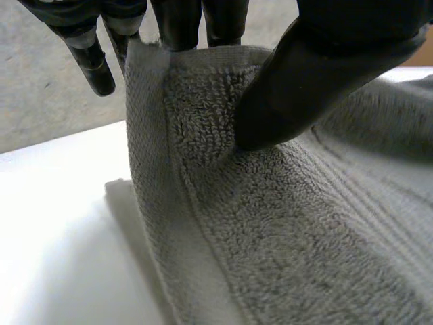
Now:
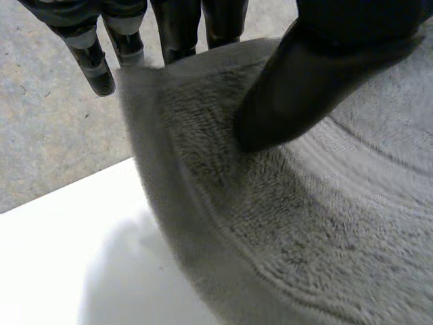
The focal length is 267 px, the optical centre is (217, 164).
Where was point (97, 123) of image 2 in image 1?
[57, 94]
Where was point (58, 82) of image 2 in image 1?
[20, 48]
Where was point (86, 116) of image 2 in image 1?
[47, 85]
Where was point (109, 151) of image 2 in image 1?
[66, 121]
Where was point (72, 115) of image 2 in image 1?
[32, 83]
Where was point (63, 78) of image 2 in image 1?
[26, 46]
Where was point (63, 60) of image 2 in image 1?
[28, 28]
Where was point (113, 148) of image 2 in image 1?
[70, 119]
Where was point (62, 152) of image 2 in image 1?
[18, 117]
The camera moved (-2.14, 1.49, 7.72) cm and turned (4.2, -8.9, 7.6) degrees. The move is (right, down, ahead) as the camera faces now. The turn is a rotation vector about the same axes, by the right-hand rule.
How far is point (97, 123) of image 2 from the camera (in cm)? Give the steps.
Same point in image 1: (57, 94)
Lens distortion: small
With the camera's turn undone = (57, 94) rotated by (-4.2, 8.9, -7.6) degrees = (105, 136)
Shift in y = 136 − 123 = 13 px
Pixels from centre = 136 − 164 = -28 px
Depth = (focal length × move down − pixels from centre × move ahead) ÷ shift = (267 × 1.49 − (-28) × 7.72) ÷ 13 = (397.83 − (-216.16)) ÷ 13 = 613.99 ÷ 13 = 47.2 cm
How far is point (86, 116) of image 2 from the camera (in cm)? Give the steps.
Same point in image 1: (47, 85)
Lens distortion: small
With the camera's turn undone = (47, 85) rotated by (-4.2, 8.9, -7.6) degrees = (96, 130)
Shift in y = 130 − 116 = 14 px
Pixels from centre = 130 − 164 = -34 px
Depth = (focal length × move down − pixels from centre × move ahead) ÷ shift = (267 × 1.49 − (-34) × 7.72) ÷ 14 = (397.83 − (-262.48)) ÷ 14 = 660.31 ÷ 14 = 47.2 cm
